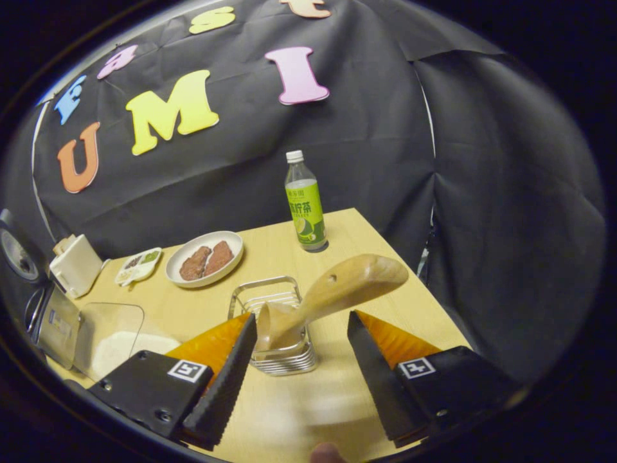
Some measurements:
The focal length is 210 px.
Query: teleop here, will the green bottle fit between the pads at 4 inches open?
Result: Yes.
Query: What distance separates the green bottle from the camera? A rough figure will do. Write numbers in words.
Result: Fourteen inches.
